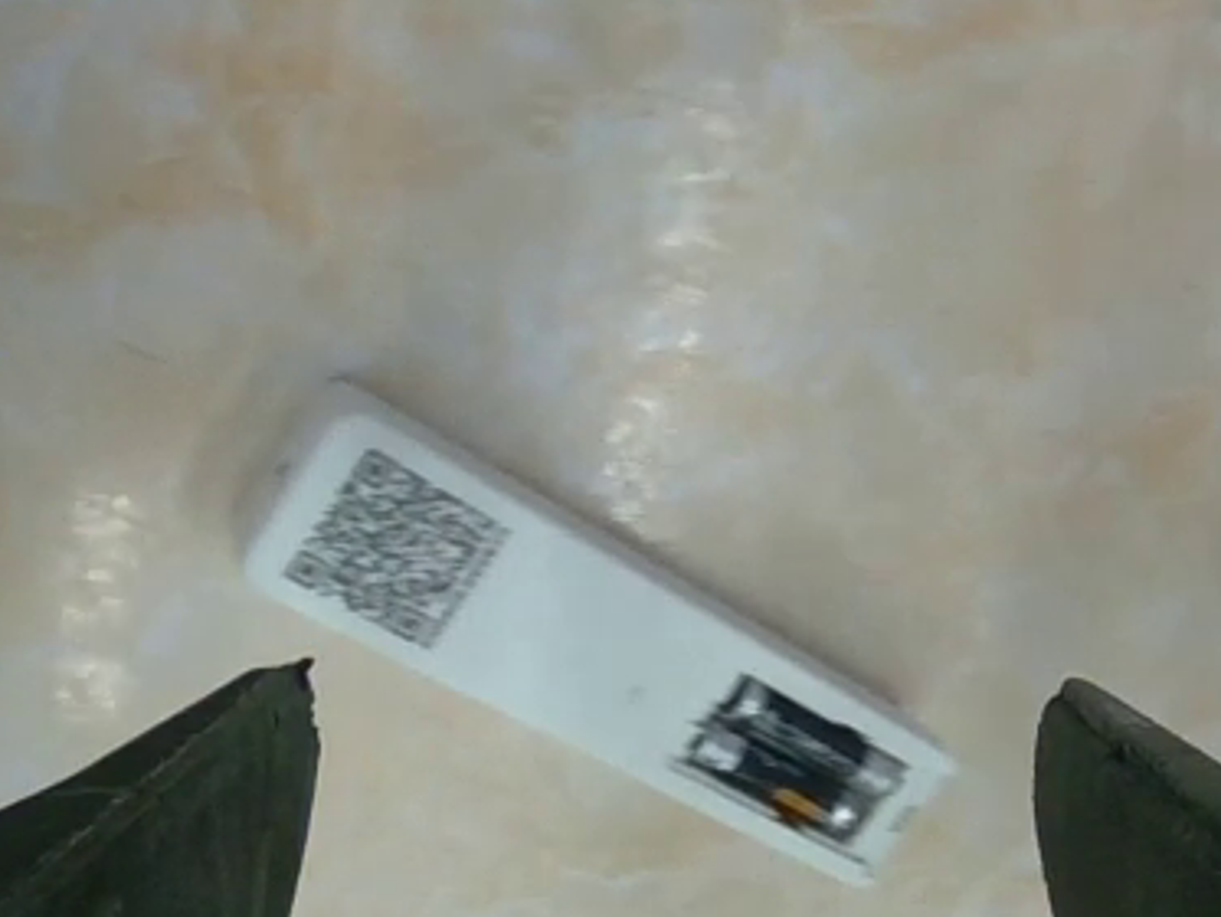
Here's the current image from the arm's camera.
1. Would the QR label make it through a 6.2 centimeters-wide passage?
yes
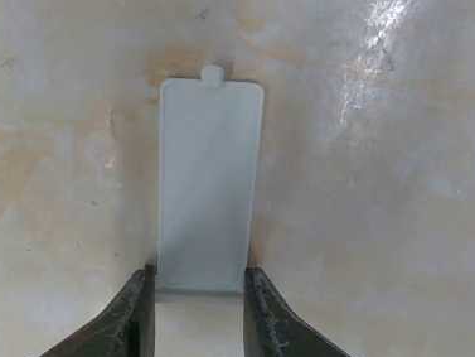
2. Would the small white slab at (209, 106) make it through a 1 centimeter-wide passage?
no
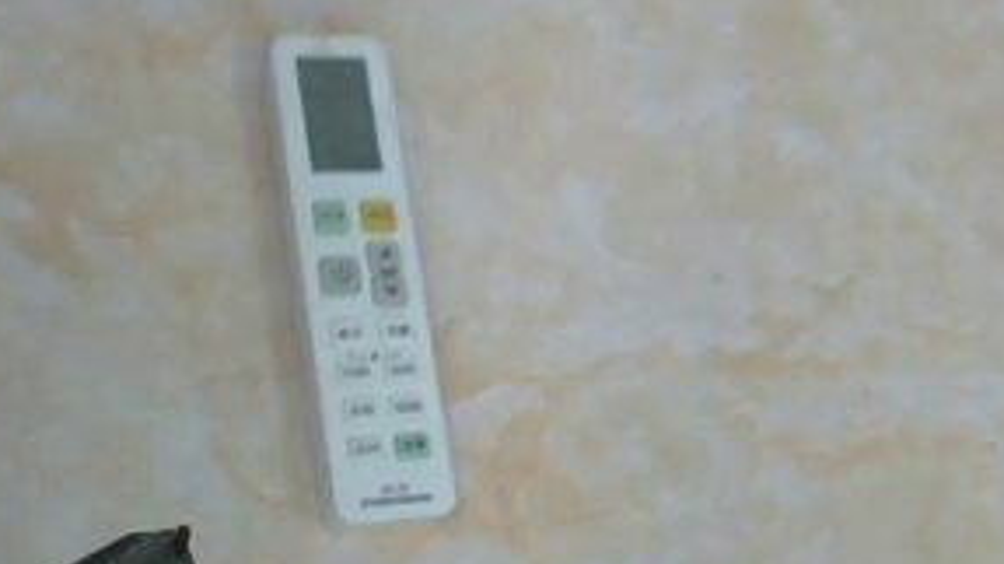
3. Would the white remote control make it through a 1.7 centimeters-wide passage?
no
